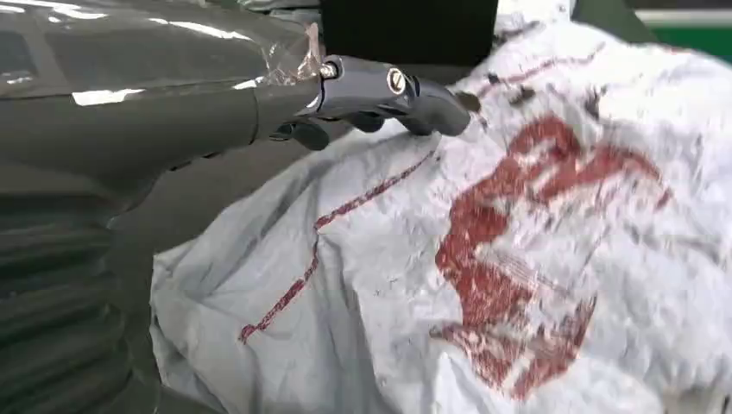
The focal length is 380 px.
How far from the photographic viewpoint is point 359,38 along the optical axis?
323 millimetres
